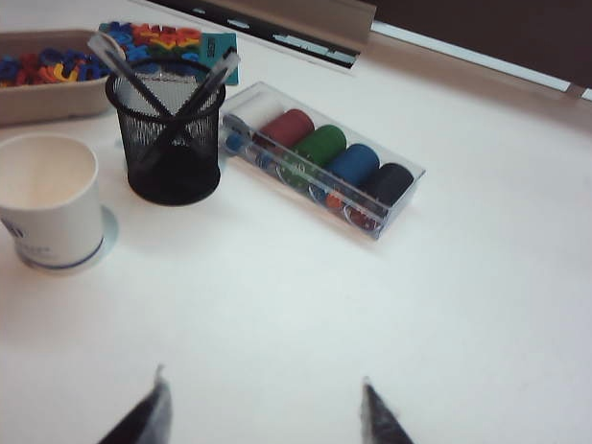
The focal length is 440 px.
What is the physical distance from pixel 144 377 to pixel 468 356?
0.236 metres

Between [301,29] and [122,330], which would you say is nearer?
[122,330]

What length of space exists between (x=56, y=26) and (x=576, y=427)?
2.292 ft

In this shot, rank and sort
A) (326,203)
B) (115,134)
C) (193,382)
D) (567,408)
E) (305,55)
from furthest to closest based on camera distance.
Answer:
1. (305,55)
2. (115,134)
3. (326,203)
4. (567,408)
5. (193,382)

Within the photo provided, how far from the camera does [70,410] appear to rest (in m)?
0.271

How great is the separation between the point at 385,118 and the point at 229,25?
28.1 cm

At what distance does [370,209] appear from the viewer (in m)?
0.382

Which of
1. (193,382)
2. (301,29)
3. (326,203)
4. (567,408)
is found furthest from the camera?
(301,29)

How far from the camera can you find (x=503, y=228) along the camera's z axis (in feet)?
1.430

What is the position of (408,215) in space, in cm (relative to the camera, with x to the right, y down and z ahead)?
(11.1, -0.7, 43.0)

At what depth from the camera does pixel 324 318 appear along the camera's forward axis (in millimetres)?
338

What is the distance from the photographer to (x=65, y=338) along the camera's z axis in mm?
301

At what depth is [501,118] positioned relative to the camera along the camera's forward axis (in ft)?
1.892

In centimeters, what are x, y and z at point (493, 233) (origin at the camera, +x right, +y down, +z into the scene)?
(19.5, 1.1, 42.8)

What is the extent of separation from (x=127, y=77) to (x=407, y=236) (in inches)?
10.96

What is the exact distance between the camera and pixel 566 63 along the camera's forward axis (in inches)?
24.27

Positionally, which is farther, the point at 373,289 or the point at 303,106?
the point at 303,106

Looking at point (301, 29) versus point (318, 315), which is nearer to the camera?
point (318, 315)

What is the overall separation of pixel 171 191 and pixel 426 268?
236 mm

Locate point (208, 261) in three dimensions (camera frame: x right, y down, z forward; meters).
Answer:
(-0.072, 0.032, 0.359)

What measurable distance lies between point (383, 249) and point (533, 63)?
17.38 inches

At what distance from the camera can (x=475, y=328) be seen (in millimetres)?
352

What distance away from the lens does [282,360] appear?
1.020ft
